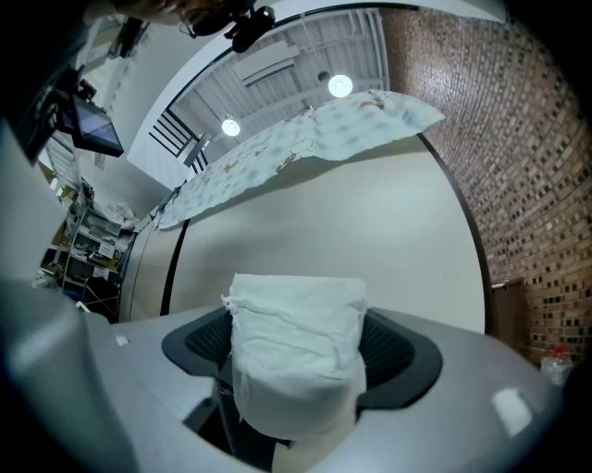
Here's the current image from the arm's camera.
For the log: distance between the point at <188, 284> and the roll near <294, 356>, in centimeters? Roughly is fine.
50 cm

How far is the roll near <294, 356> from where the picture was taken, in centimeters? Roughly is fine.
6 cm

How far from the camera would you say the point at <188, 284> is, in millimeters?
385 mm

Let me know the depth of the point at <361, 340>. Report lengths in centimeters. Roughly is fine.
7 cm

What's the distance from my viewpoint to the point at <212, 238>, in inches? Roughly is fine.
16 in

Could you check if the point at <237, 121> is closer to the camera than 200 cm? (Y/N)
N

